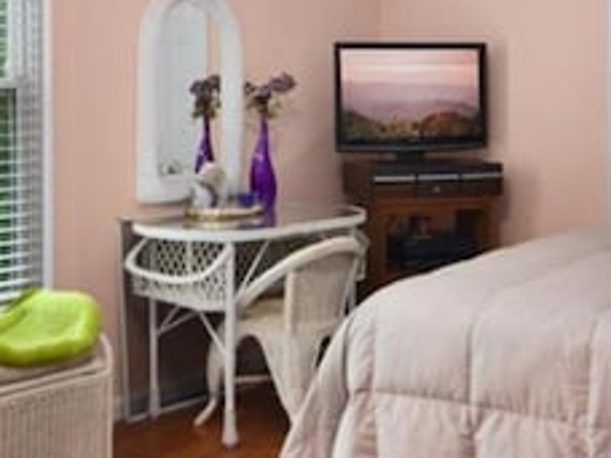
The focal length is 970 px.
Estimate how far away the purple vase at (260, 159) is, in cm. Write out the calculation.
Edges: (262, 115), (262, 214)
Actual span: about 40.3 cm
Span in the image = 214 - 115 = 99 px
Depth = focal length * actual span / span in the image = 970 * 40.3 / 99 = 394.9 cm
